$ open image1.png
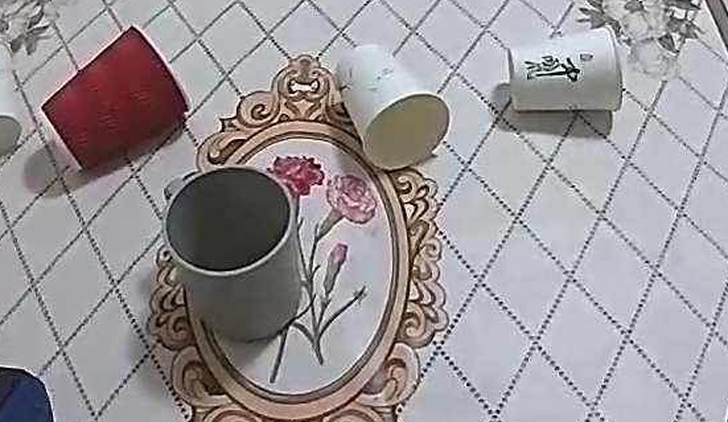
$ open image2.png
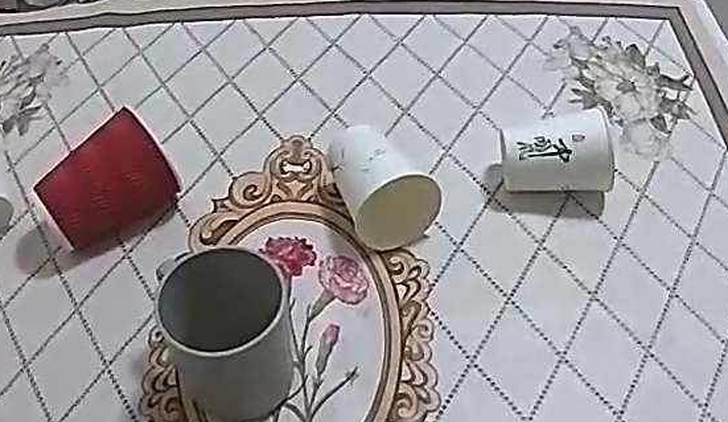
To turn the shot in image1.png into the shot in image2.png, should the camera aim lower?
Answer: No
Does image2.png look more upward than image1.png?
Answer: Yes
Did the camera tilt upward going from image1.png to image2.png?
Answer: Yes
